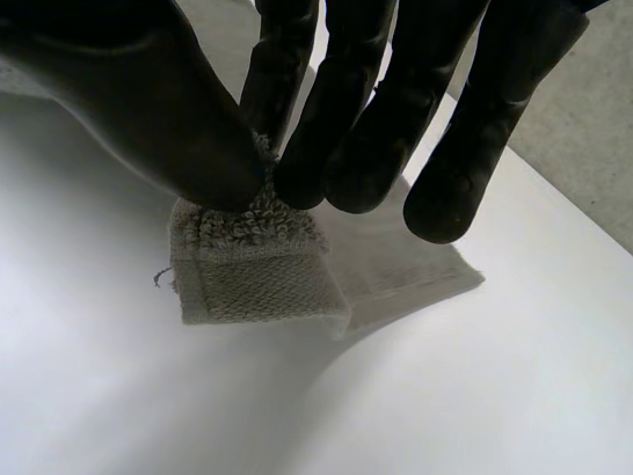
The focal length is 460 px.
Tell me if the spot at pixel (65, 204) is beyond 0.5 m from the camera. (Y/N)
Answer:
N
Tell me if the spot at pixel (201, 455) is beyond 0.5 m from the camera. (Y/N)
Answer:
N
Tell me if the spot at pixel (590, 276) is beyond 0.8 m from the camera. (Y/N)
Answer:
N
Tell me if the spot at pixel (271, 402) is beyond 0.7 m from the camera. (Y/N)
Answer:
N
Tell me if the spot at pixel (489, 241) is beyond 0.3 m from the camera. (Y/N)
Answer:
Y
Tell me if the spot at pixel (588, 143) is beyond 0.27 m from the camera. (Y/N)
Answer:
Y
